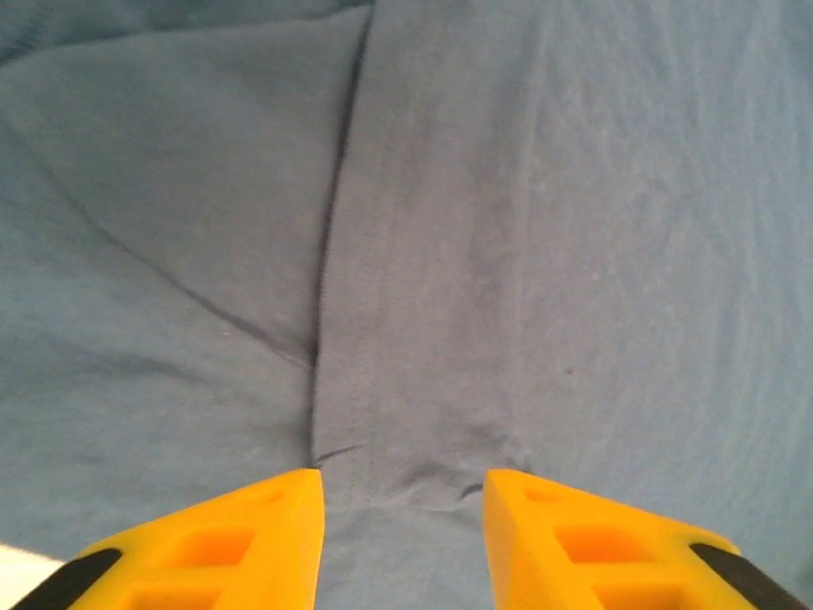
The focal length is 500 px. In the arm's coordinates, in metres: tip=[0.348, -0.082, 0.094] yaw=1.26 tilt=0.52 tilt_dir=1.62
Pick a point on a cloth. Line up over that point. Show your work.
Cloth: at (535, 209)
Where the gripper would land: (289, 361)
Error right in the picture ≈ 0.093 m
Error up in the picture ≈ 0.043 m
Picture right, in the arm's axes = (cos(yaw), sin(yaw)) = (cos(1.26), sin(1.26)) = (0.306, 0.952)
Picture up, in the arm's axes = (-sin(yaw), cos(yaw)) = (-0.952, 0.306)
Move = error right · picture right + error up · picture up = 0.093 · (0.306, 0.952) + 0.043 · (-0.952, 0.306) = (-0.012, 0.102) m
Goal = tip + move = (0.348, -0.082) + (-0.012, 0.102) = (0.336, 0.020) m
Distance to move = √((-0.012)² + 0.102²) = 0.103 m
Lined up before the move (within 0.02 m)? 0.103 ≥ 0.02, so no
